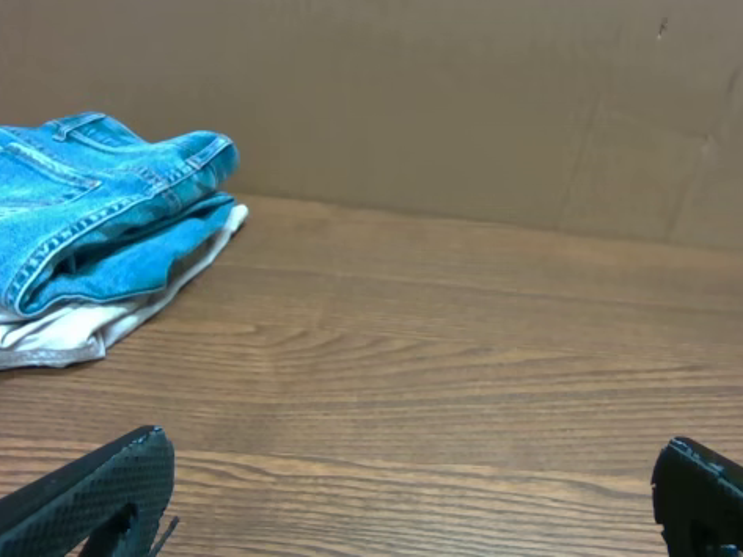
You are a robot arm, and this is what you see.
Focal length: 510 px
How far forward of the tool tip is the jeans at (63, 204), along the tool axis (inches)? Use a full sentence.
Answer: The fingertips would come level with the jeans at (63, 204) after a forward move of 10.7 in.
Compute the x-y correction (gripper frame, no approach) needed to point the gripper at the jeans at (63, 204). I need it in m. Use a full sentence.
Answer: To center the jeans at (63, 204) on the tool axis, the gripper moves 0.251 m left and 0.040 m down.
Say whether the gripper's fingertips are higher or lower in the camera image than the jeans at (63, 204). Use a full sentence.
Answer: The gripper's fingertips are lower in the camera image.
